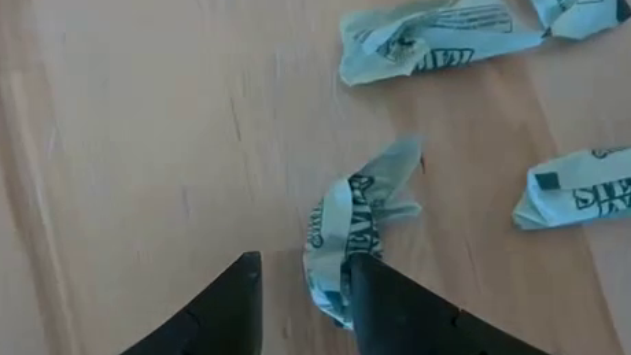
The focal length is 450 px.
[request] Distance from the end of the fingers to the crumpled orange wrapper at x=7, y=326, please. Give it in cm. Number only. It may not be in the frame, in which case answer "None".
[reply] None
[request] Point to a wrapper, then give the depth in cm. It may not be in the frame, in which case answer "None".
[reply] x=325, y=285, 10.9 cm
